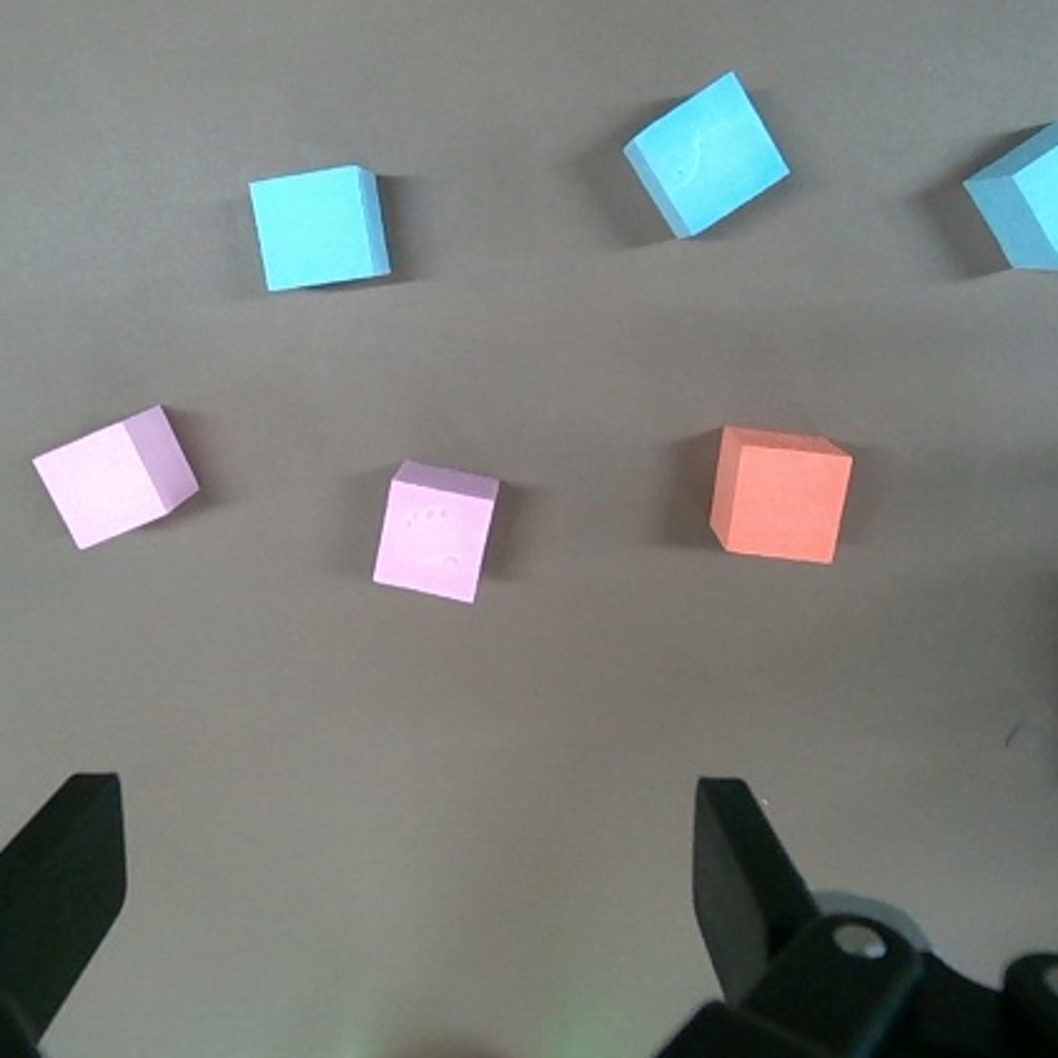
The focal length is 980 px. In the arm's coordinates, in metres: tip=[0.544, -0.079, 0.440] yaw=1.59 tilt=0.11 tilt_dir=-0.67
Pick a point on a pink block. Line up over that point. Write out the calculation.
Pink block: pixel (119, 480)
Where the gripper would land: (502, 443)
Gap right in the picture ≈ -0.221 m
Gap up in the picture ≈ -0.010 m
Picture right, in the arm's axes = (cos(yaw), sin(yaw)) = (cos(1.59), sin(1.59)) = (-0.019, 1.000)
Picture up, in the arm's axes = (-sin(yaw), cos(yaw)) = (-1.000, -0.019)
Move = gap right × picture right + gap up × picture up = -0.221 × (-0.019, 1.000) + (-0.010) × (-1.000, -0.019) = (0.014, -0.221) m
New position = tip + move = (0.544, -0.079) + (0.014, -0.221) = (0.558, -0.300) m
Distance to move = √(0.014² + (-0.221)²) = 0.221 m
Lined up to begin with (within 0.02 m)? 0.221 ≥ 0.02, so no
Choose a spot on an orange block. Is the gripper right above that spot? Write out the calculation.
Orange block: pixel (780, 482)
Where the gripper would land: (502, 443)
Gap right in the picture ≈ 0.155 m
Gap up in the picture ≈ -0.015 m
Picture right, in the arm's axes = (cos(yaw), sin(yaw)) = (cos(1.59), sin(1.59)) = (-0.019, 1.000)
Picture up, in the arm's axes = (-sin(yaw), cos(yaw)) = (-1.000, -0.019)
Move = gap right × picture right + gap up × picture up = 0.155 × (-0.019, 1.000) + (-0.015) × (-1.000, -0.019) = (0.012, 0.155) m
New position = tip + move = (0.544, -0.079) + (0.012, 0.155) = (0.556, 0.076) m
Distance to move = √(0.012² + 0.155²) = 0.155 m
Lined up (within 0.02 m)? 0.155 ≥ 0.02, so no
